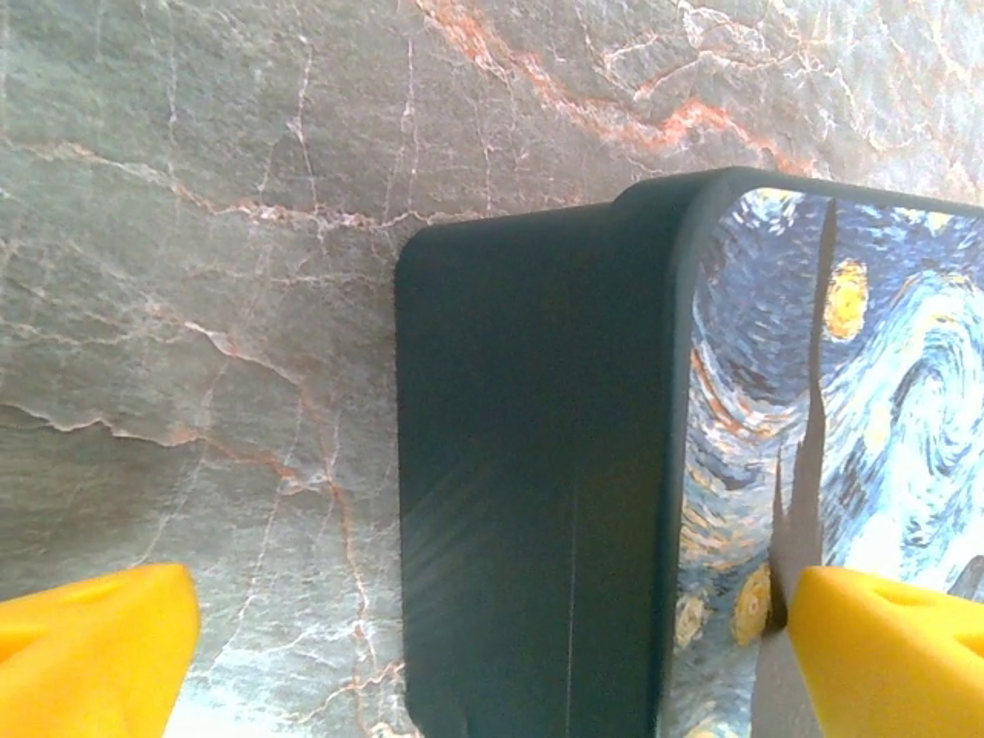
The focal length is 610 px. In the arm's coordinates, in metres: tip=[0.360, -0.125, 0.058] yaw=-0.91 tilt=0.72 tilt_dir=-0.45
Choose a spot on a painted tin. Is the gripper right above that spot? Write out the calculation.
Painted tin: pixel (538, 462)
Where the gripper would land: (358, 506)
Error right in the picture ≈ 0.007 m
Error up in the picture ≈ 0.021 m
Picture right, in the arm's axes = (cos(yaw), sin(yaw)) = (cos(-0.91), sin(-0.91)) = (0.614, -0.790)
Picture up, in the arm's axes = (-sin(yaw), cos(yaw)) = (0.790, 0.614)
Move = error right × picture right + error up × picture up = 0.007 × (0.614, -0.790) + 0.021 × (0.790, 0.614) = (0.021, 0.007) m
Target = tip + move = (0.360, -0.125) + (0.021, 0.007) = (0.381, -0.118) m
Distance to move = √(0.021² + 0.007²) = 0.022 m
Lined up (within 0.02 m)? 0.022 ≥ 0.02, so no
